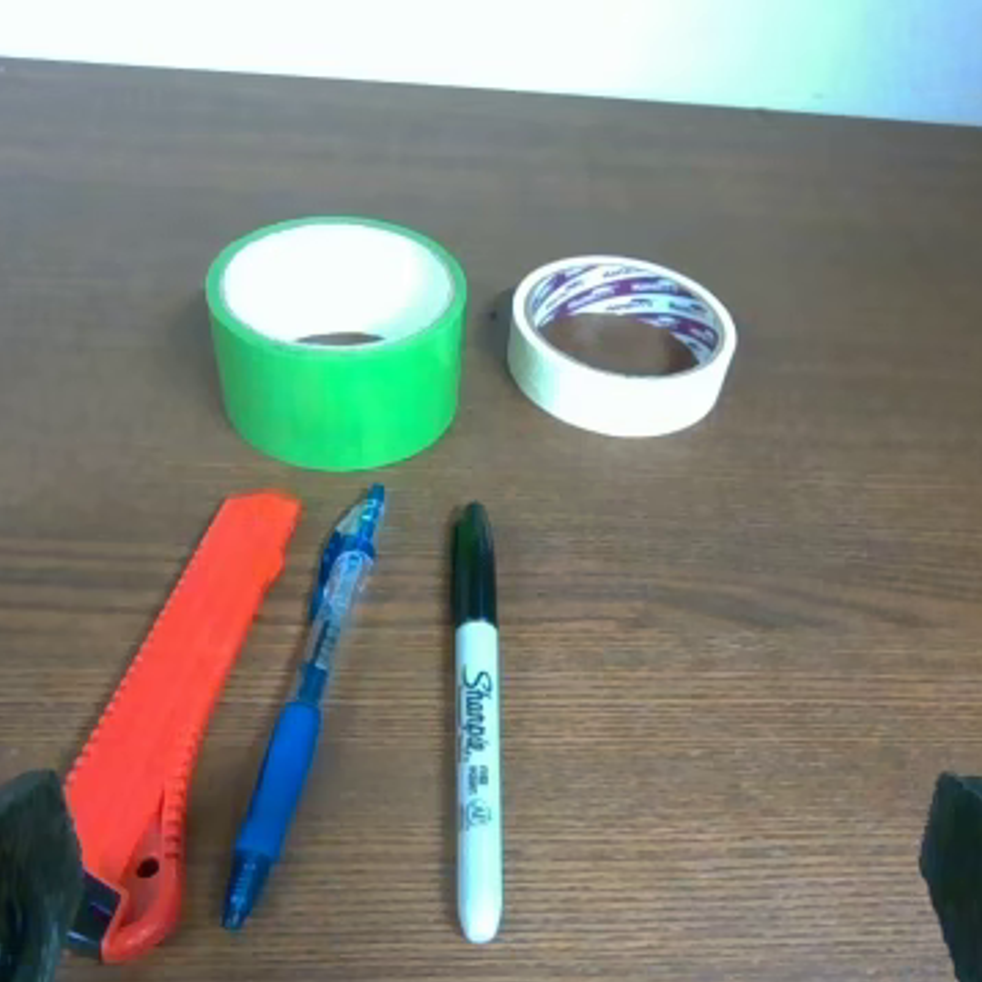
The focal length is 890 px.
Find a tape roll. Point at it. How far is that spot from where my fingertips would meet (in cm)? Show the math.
Where the fingertips would meet: pixel (505, 818), depth ≈ 9.5 cm
Tape roll: pixel (336, 289), depth ≈ 35.8 cm
Ahead = object depth - fingertip depth = 35.8 - 9.5 = 26.3 cm
Right of the fingertips ≈ -6.9 cm
Down from the fingertips ≈ -11.6 cm
Distance = √(ahead² + right² + down²) = √(26.3² + (-6.9)² + (-11.6)²) = 29.6 cm
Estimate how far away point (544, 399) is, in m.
0.349
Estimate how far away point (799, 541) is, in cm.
31.7
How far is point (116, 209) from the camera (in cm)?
42.5
